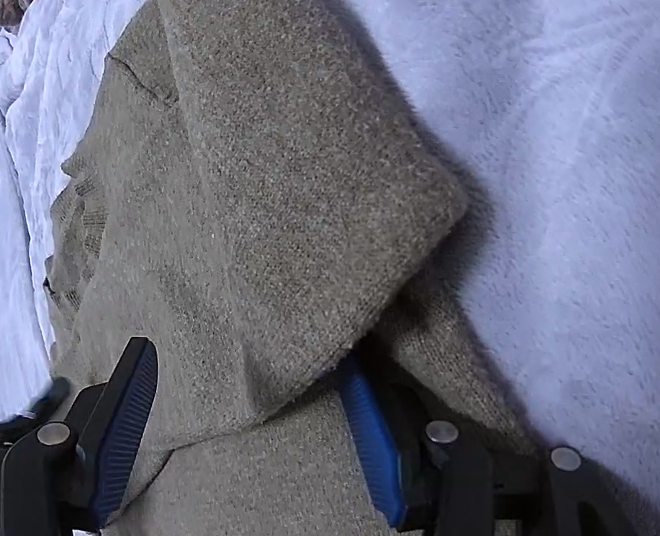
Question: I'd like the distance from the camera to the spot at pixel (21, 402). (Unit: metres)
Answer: 0.523 metres

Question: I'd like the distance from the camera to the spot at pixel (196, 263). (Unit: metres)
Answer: 0.155 metres

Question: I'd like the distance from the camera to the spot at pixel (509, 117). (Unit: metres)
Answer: 0.073 metres

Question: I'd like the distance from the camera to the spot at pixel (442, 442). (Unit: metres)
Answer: 0.078 metres

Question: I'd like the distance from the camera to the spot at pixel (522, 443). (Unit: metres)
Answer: 0.080 metres

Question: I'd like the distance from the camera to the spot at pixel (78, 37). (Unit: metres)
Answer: 0.225 metres

